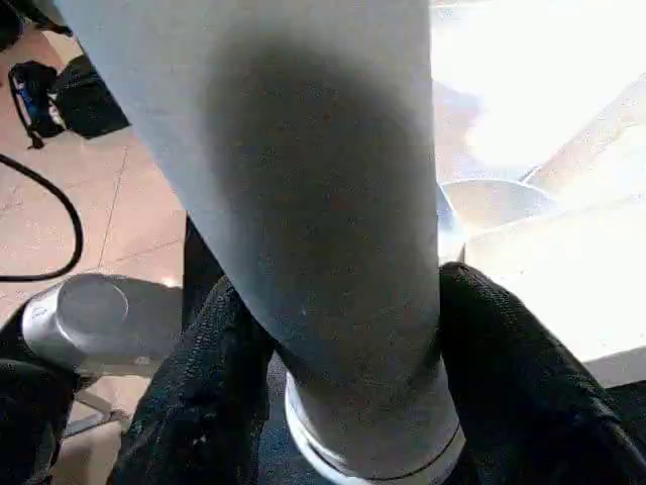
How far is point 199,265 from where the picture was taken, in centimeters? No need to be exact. Close to 23 centimeters.
